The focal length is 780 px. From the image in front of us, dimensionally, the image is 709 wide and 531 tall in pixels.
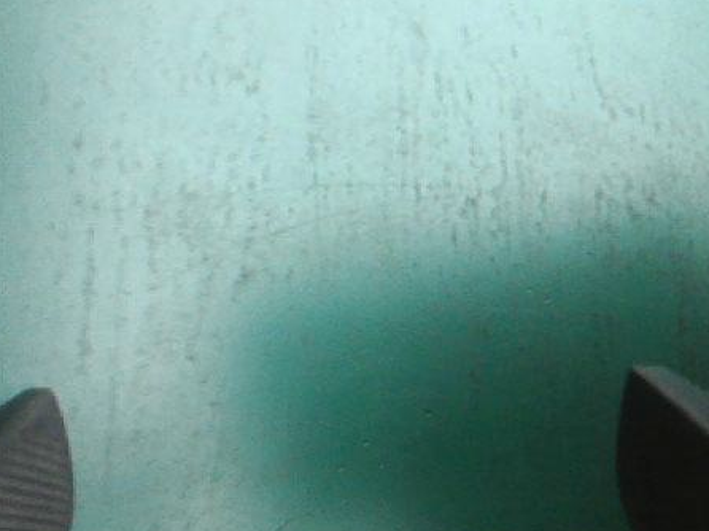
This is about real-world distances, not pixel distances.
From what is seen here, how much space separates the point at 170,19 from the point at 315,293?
0.119 m

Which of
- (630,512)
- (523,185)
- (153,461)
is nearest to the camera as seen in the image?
(630,512)

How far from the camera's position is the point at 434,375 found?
0.316 m

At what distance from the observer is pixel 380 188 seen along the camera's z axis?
322 millimetres

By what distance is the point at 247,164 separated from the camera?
0.982 ft

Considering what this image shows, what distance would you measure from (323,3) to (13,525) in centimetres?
26.9

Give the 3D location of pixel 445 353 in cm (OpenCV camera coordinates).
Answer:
(3.7, 3.6, 32.0)

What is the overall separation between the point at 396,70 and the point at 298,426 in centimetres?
15.6

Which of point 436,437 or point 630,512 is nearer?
point 630,512

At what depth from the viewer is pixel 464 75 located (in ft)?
1.152

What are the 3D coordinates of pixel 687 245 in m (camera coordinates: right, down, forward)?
(0.160, -0.010, 0.386)

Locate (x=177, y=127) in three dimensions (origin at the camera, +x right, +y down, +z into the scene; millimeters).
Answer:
(-66, -52, 291)

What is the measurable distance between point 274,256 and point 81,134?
8.2cm

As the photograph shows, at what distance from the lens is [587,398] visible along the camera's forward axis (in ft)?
1.129

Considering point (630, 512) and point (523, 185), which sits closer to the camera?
point (630, 512)

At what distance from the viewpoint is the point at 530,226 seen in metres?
0.350

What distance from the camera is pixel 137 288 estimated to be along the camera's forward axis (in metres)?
0.274

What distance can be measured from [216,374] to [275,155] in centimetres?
8.8

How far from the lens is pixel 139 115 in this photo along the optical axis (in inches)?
11.24

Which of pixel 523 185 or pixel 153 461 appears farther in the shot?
pixel 523 185

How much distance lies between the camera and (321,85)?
32.0 centimetres

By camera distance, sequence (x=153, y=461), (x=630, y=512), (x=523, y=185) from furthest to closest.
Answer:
(x=523, y=185), (x=153, y=461), (x=630, y=512)

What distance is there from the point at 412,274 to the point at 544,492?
0.337 ft
